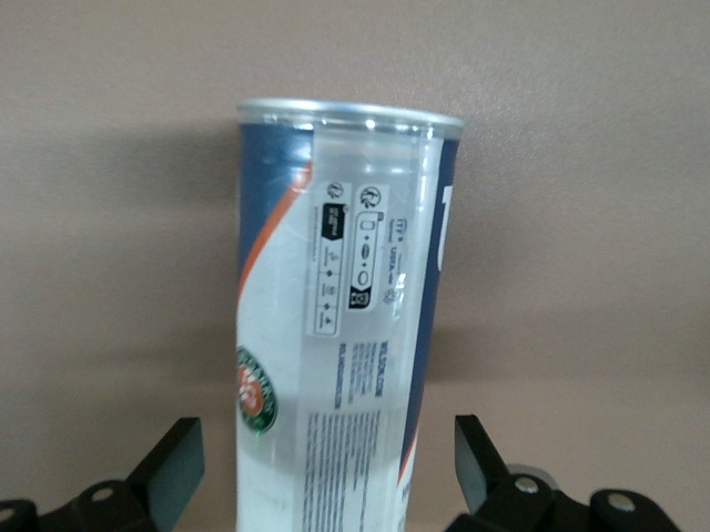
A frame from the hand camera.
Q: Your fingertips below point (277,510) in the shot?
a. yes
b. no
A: b
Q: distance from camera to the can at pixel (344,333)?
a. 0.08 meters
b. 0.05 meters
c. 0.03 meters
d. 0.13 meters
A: d
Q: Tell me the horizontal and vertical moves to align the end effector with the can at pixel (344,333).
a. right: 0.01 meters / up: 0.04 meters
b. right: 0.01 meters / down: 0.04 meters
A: a
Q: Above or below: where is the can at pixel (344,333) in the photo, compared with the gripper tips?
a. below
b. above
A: b
